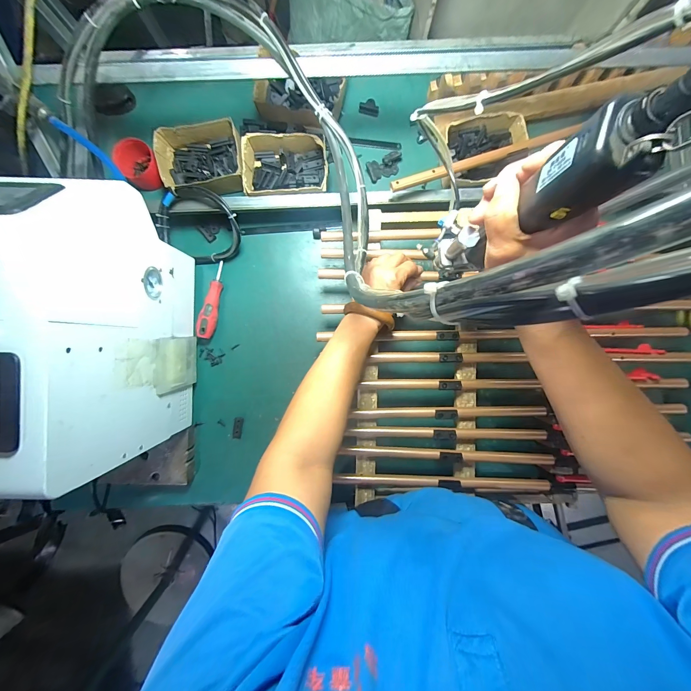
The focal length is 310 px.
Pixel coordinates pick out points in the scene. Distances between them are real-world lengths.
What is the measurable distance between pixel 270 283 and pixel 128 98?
412mm

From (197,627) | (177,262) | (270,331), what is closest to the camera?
(197,627)

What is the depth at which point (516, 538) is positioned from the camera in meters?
0.297

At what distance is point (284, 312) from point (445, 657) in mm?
489

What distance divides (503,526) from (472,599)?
13.9cm

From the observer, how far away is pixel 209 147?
0.543 metres

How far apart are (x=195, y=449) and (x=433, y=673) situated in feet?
1.690

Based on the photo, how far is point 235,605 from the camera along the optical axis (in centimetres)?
19.4

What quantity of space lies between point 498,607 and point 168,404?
1.562 feet

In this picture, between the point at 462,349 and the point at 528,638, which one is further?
the point at 462,349

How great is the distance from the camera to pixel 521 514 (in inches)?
15.71

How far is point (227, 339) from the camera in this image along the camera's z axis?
0.570 metres

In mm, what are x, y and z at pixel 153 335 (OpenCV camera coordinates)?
(-273, -14, 435)

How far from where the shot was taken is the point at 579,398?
10.73 inches

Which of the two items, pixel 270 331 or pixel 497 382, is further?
pixel 270 331

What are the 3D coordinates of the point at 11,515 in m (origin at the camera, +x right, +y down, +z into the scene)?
(-1.536, 0.783, 1.406)

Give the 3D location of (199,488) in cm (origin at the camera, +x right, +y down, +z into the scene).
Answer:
(-27.3, 26.8, 57.4)

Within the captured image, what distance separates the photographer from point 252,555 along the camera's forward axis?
0.740 feet

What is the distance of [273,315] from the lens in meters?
0.566

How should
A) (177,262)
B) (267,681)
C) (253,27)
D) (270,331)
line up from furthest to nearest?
(270,331) > (177,262) > (253,27) > (267,681)

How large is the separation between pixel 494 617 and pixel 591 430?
0.565ft

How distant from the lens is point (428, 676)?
17.6 cm

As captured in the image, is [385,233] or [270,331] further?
[270,331]
